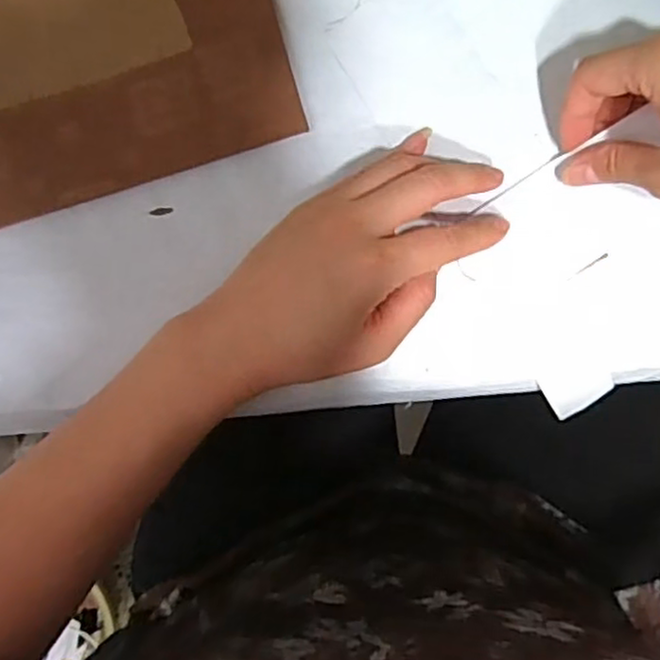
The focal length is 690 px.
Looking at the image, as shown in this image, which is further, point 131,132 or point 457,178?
point 131,132

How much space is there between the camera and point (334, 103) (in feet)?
1.176

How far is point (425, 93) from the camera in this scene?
1.173ft

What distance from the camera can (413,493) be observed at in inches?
18.91

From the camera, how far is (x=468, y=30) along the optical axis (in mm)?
354

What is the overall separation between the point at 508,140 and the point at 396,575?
234mm

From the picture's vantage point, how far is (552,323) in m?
0.362

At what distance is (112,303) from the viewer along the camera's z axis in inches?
14.90

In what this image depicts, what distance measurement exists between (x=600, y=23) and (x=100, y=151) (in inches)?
10.62

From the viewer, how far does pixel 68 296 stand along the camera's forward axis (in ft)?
1.247

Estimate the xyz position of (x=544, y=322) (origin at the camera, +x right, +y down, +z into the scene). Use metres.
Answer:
(0.112, -0.004, 0.362)

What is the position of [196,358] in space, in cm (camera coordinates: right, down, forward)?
(-6.1, 1.3, 31.4)

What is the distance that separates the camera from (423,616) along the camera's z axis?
32.1 centimetres

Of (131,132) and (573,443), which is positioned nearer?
(131,132)

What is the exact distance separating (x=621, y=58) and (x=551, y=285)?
116mm

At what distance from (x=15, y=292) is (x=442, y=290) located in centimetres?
23.4

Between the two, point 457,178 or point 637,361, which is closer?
point 457,178

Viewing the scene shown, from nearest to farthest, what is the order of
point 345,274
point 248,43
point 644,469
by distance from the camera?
point 345,274, point 248,43, point 644,469

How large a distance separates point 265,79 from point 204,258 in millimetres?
100

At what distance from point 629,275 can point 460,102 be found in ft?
0.410

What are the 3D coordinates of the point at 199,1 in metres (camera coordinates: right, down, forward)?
(-0.070, -0.175, 0.357)

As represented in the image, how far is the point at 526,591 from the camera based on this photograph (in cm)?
34.9

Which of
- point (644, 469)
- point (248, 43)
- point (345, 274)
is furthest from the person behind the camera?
point (644, 469)
